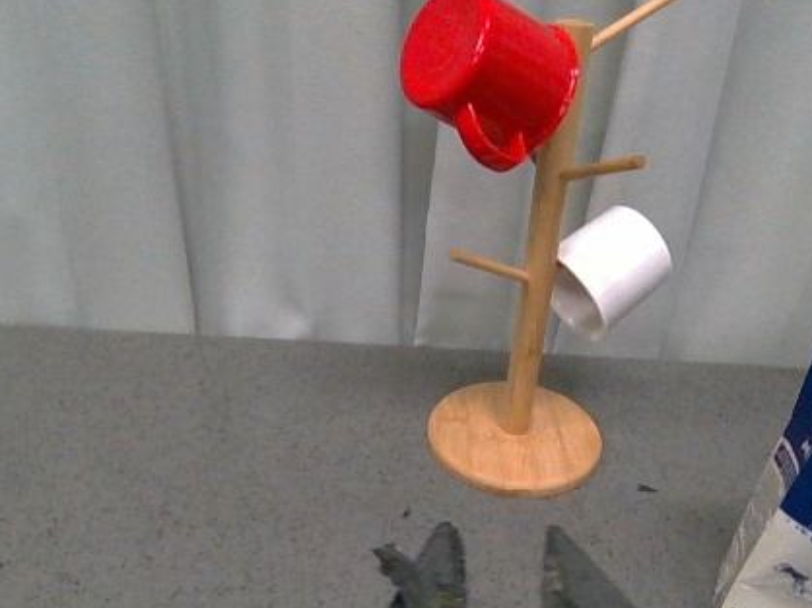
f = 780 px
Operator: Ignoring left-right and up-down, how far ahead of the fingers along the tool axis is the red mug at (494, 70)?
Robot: 13.2 in.
